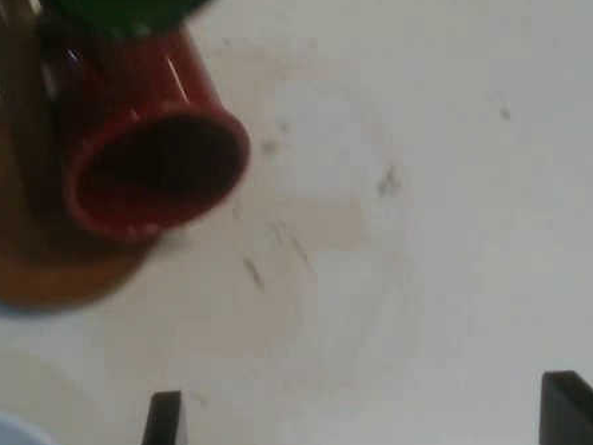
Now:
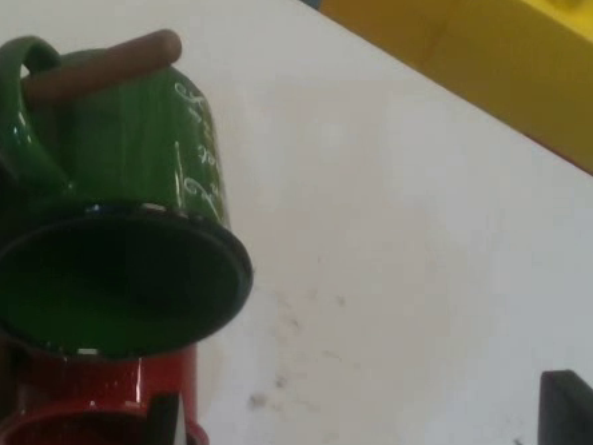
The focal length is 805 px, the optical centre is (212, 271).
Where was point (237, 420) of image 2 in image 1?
[257, 166]
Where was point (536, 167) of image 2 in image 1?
out of view
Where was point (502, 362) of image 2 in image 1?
[470, 55]
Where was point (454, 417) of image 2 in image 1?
[444, 110]
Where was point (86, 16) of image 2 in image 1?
out of view
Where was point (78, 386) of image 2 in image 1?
[124, 110]
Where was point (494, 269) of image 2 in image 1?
out of view
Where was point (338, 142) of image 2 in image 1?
out of view
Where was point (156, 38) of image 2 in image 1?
out of view
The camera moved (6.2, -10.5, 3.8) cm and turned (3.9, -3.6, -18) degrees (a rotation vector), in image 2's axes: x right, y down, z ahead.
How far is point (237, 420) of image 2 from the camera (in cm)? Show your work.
Same point in image 1: (257, 166)
Lens distortion: small
Corrected for the turn = (257, 166) rotated by (-3.9, 3.6, 18) degrees = (329, 247)
Shift in y = 247 - 420 = -173 px
Pixels from centre = 247 - 271 = -24 px
Depth = (focal length * move down - pixels from centre * move ahead) / shift = (805 * (-10.5) - (-24) * 3.8) / (-173) = (-8452.5 - (-91.2)) / (-173) = -8361.3 / (-173) = 48.3 cm
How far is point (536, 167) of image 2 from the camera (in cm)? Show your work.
Same point in image 1: out of view, so can't triangulate
Estimated depth ≈ 61.6 cm
